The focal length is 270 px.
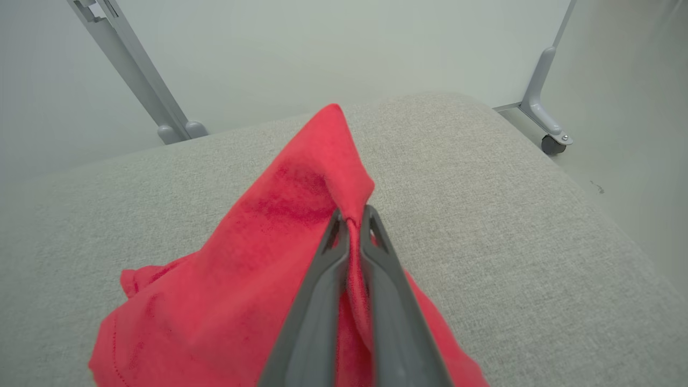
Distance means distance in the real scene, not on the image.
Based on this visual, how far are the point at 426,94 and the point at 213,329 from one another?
387 mm

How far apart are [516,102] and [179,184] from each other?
2.989 ft

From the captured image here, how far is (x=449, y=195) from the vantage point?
0.811ft

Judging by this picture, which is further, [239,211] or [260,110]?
[260,110]

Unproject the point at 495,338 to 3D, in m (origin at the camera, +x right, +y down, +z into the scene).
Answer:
(0.098, 0.095, 0.170)

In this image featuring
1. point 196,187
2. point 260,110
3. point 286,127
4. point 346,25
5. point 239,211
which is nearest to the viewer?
point 239,211

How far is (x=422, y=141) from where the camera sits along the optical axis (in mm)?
303

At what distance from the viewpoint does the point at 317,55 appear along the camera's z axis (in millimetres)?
575

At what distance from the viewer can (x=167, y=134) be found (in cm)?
62.9

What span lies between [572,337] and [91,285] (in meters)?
0.36

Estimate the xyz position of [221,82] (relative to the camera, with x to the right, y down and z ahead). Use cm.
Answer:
(-26.6, -23.9, 57.1)

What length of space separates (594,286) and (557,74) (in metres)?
1.02

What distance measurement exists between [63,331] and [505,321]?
31.9 centimetres

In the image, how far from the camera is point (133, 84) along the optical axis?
541 millimetres

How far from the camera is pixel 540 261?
0.20 metres

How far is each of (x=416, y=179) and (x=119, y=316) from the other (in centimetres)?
25.0

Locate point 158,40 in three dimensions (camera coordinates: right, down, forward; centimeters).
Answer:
(-35.2, -28.9, 49.0)

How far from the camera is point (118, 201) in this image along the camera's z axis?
27.4 centimetres

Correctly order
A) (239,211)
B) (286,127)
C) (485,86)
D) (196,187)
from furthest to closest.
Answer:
(485,86)
(286,127)
(196,187)
(239,211)

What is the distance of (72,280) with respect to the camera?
0.700ft

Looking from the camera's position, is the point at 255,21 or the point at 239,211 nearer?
the point at 239,211

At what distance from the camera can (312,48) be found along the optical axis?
56.3 cm

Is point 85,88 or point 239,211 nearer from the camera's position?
point 239,211
